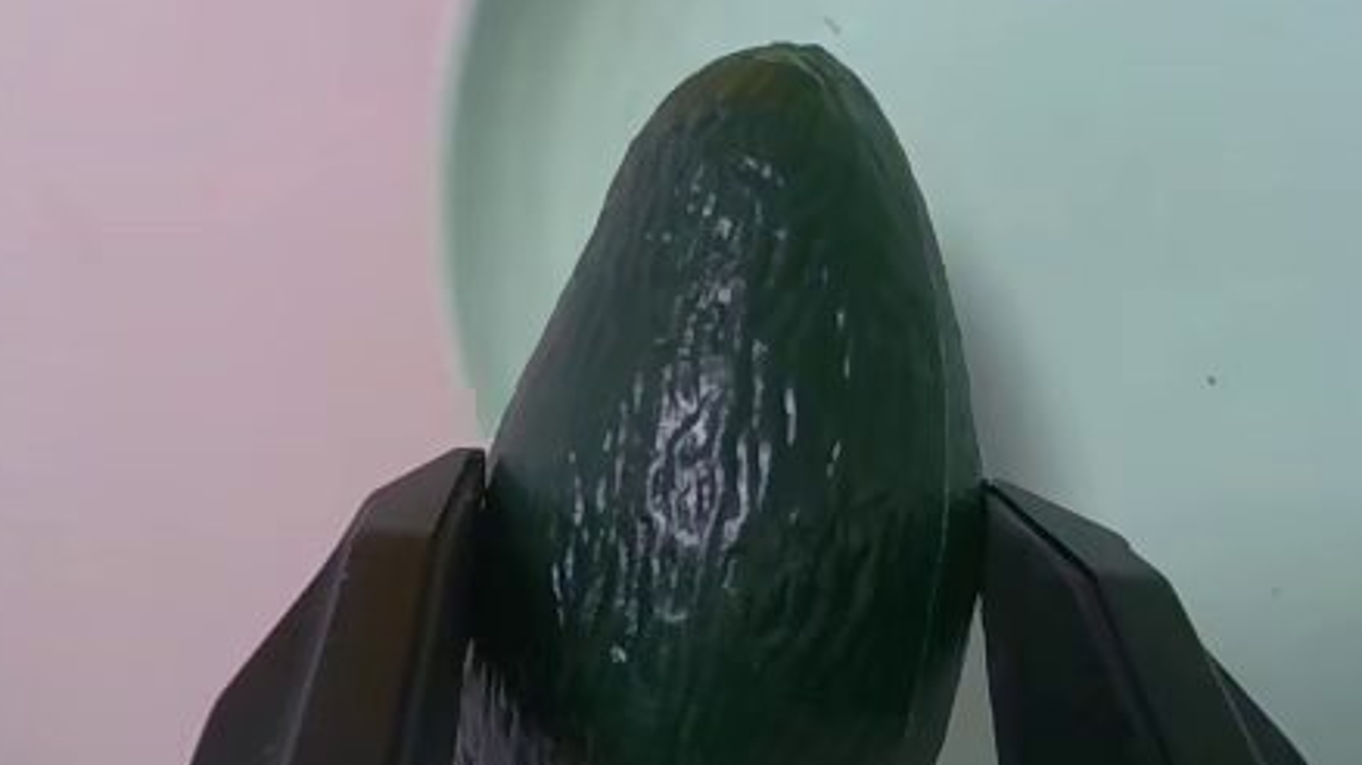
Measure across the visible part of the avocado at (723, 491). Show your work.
True size: about 4.6 cm
Opposite edges: (490, 467), (982, 519)
Size in pixels = sqrt((982 - 490)^2 + (519 - 467)^2) = 495 px
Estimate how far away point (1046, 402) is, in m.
0.156
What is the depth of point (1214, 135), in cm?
13.4
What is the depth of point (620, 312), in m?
0.110
